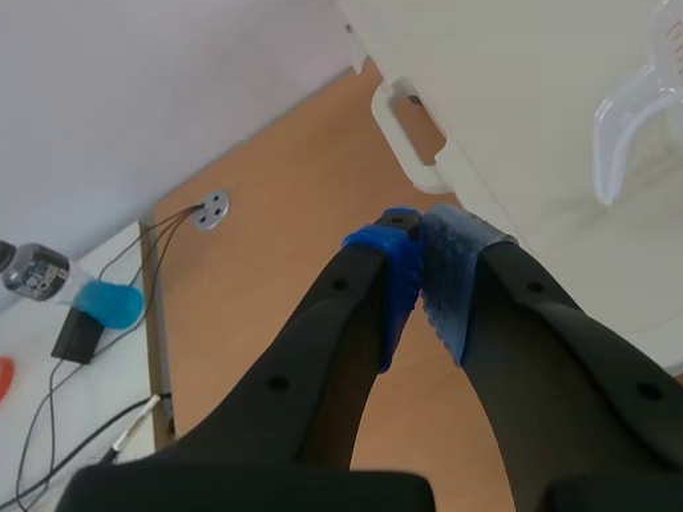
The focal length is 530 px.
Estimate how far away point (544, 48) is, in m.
0.427
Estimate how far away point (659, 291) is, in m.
0.301
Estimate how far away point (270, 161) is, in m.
0.845
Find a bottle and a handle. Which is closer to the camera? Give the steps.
Bottle: pixel (39, 273), depth: about 67.1 cm
Handle: pixel (421, 176), depth: about 43.2 cm
Depths: 43.2 < 67.1
Closer to the camera: handle
